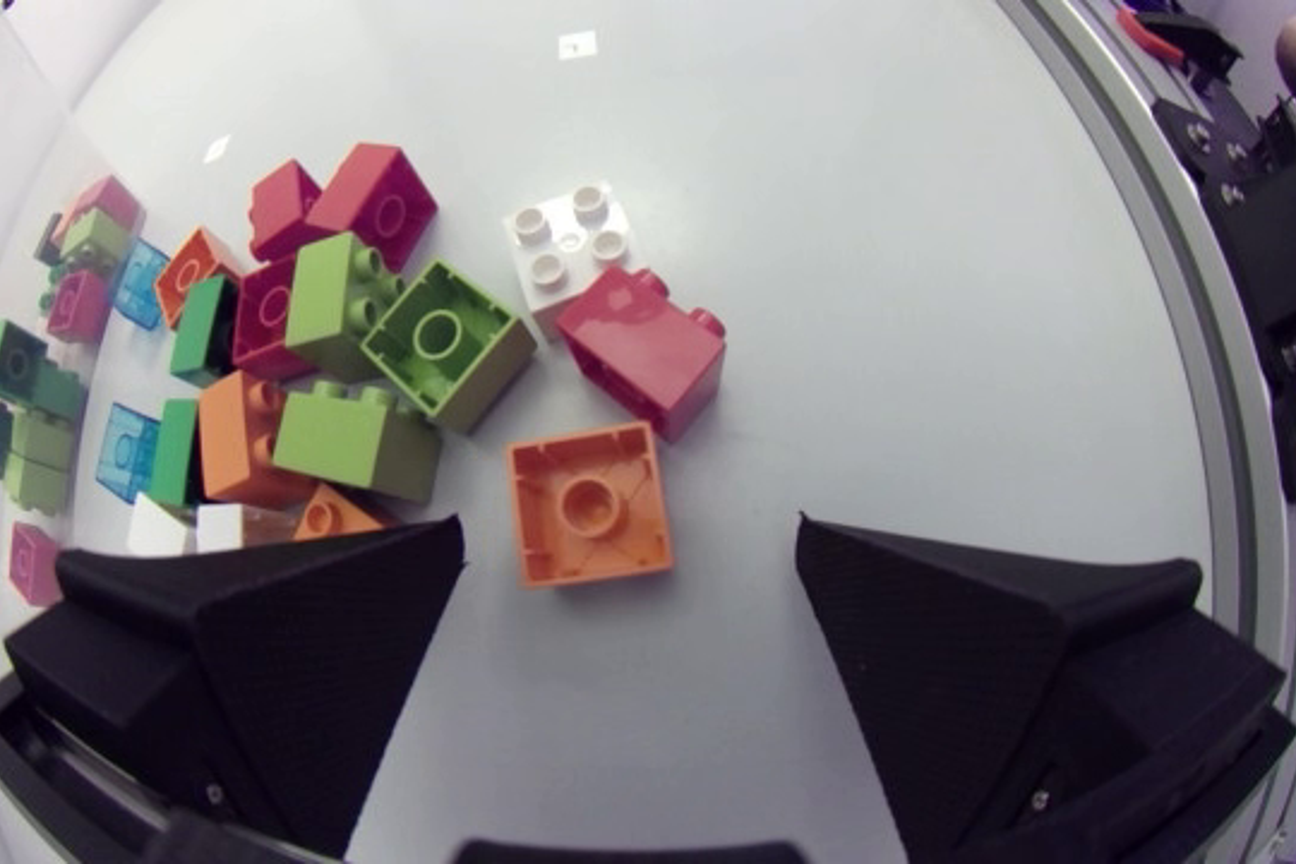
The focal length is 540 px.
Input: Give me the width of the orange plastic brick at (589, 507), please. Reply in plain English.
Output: 3.2 centimeters
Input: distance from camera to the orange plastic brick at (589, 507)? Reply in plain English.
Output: 11.6 centimeters or so.
